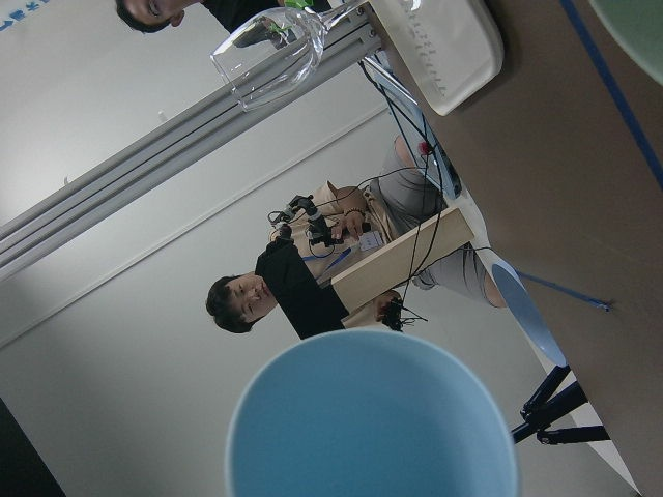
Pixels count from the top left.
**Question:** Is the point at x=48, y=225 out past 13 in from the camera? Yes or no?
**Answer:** Yes.

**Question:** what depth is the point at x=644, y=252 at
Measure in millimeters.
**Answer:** I'd say 341 mm.

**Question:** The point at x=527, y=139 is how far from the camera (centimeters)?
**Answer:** Its depth is about 41.3 cm.

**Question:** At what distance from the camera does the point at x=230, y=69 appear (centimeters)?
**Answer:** Approximately 45.3 cm.

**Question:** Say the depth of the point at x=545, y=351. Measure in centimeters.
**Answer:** Looks like 83.4 cm.

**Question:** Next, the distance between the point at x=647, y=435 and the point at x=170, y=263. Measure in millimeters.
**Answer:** Somewhere around 2460 mm.

